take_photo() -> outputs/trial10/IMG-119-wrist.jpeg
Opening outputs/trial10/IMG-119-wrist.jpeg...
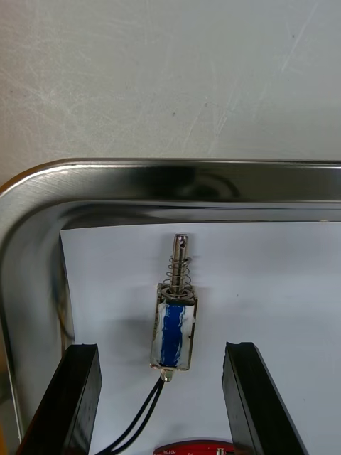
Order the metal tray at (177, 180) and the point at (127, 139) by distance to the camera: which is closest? the metal tray at (177, 180)
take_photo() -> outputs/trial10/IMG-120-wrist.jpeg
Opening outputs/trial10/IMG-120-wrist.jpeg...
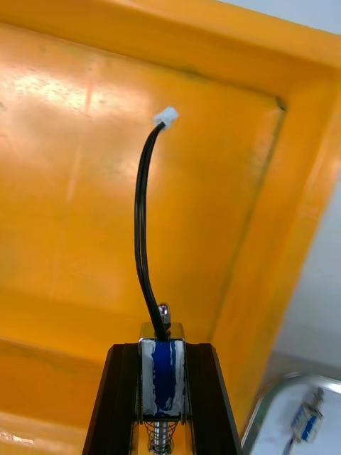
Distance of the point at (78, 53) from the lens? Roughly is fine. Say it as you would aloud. eight inches
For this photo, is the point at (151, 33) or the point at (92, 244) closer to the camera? the point at (151, 33)
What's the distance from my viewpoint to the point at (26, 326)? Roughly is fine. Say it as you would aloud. ten inches
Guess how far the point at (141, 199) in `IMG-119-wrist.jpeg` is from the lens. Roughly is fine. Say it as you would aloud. three inches
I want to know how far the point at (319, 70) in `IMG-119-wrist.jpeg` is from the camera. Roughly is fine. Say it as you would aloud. four inches
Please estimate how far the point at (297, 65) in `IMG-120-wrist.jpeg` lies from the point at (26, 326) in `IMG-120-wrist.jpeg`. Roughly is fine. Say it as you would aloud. twelve inches
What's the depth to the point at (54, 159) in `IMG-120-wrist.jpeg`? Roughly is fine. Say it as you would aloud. nine inches
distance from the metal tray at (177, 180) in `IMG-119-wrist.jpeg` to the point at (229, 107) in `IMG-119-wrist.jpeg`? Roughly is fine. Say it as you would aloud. two inches
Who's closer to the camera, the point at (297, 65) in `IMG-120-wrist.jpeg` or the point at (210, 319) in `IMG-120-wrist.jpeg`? the point at (297, 65) in `IMG-120-wrist.jpeg`
